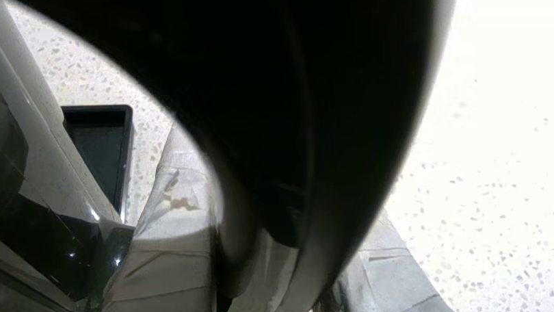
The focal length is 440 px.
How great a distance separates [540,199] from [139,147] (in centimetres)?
22.3

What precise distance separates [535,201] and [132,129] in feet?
0.75

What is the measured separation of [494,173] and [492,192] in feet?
0.04

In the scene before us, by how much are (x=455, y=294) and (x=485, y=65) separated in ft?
0.48

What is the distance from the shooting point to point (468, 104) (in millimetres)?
280

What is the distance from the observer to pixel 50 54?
28.3 cm

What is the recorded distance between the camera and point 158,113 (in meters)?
0.26

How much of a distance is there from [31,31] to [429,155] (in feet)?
0.91

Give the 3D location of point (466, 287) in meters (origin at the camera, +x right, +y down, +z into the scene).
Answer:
(0.093, 0.066, 0.233)

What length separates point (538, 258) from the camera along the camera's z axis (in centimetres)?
24.2

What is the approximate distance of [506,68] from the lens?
0.29 m

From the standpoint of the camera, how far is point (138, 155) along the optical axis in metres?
0.25

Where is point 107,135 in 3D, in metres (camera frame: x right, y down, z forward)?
(-0.102, -0.012, 0.252)

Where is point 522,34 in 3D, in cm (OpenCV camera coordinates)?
(15.4, -7.8, 30.3)

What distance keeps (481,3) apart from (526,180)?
12.7 centimetres

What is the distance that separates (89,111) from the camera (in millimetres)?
247

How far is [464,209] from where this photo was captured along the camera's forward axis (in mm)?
252

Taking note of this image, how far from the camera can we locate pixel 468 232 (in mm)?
246
